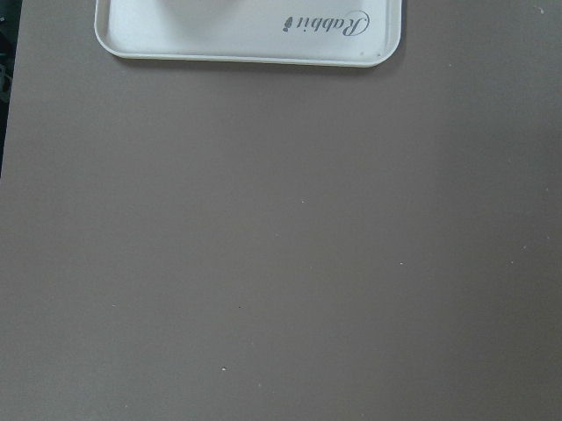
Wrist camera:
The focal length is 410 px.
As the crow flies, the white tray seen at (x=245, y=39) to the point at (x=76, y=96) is 17.9 cm.
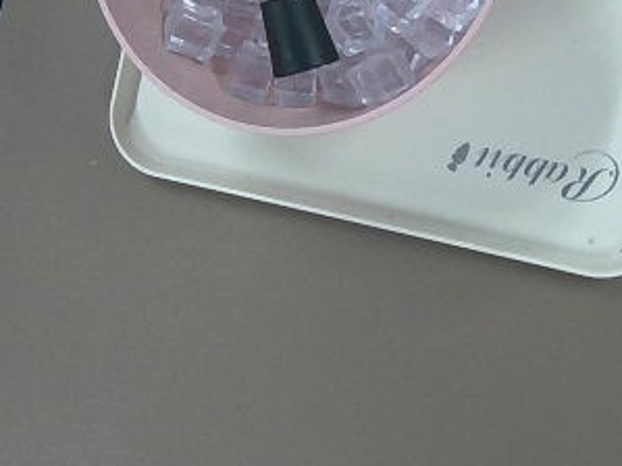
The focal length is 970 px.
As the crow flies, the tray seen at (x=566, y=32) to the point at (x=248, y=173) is 18.9 cm.
